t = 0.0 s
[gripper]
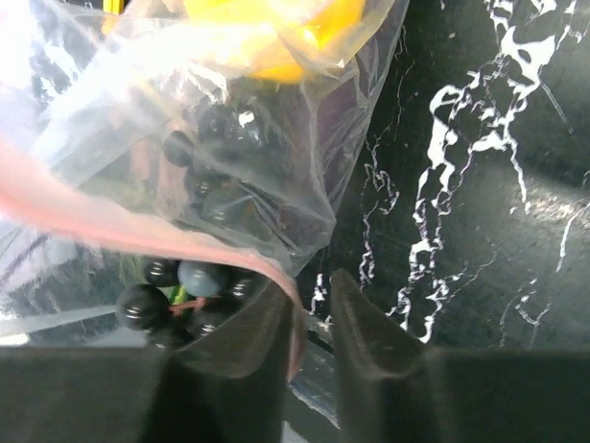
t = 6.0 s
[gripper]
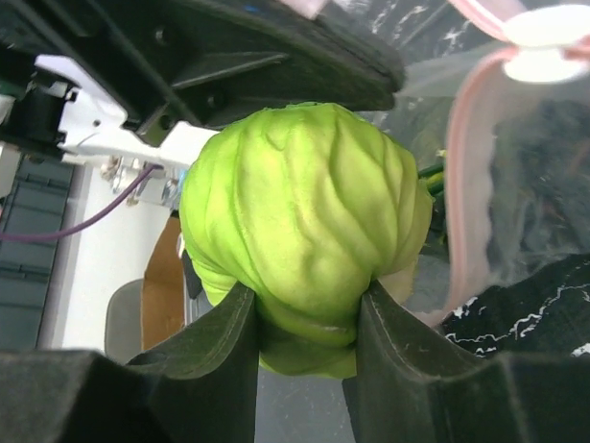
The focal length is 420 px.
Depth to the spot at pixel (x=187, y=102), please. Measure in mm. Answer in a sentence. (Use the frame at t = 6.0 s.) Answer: The camera sees the spot at pixel (x=187, y=102) at a depth of 162 mm.
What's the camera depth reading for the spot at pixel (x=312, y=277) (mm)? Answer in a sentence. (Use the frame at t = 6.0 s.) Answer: The spot at pixel (x=312, y=277) is at a depth of 109 mm.
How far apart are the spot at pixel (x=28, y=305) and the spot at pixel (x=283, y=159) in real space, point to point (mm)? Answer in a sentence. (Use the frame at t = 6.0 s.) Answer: As the crow flies, the spot at pixel (x=28, y=305) to the spot at pixel (x=283, y=159) is 2401 mm.
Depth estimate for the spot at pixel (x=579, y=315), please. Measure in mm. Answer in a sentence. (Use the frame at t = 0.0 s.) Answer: Measured from the camera, the spot at pixel (x=579, y=315) is 237 mm away.
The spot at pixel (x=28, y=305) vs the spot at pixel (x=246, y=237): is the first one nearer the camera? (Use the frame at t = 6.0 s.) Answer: no
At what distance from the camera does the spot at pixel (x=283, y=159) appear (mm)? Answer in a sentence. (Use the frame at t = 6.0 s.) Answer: By my estimate, the spot at pixel (x=283, y=159) is 113 mm from the camera.
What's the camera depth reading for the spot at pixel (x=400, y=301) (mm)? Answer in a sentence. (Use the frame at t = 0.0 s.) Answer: The picture puts the spot at pixel (x=400, y=301) at a depth of 313 mm.
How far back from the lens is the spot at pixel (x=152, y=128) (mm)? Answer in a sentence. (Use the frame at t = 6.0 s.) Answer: The spot at pixel (x=152, y=128) sits 171 mm from the camera.
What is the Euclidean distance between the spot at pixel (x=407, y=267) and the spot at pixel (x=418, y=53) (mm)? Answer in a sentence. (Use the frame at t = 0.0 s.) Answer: The distance separating the spot at pixel (x=407, y=267) and the spot at pixel (x=418, y=53) is roughly 147 mm.
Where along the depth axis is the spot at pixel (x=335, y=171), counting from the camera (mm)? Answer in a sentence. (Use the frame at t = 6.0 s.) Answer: From the lens, the spot at pixel (x=335, y=171) is about 112 mm away.
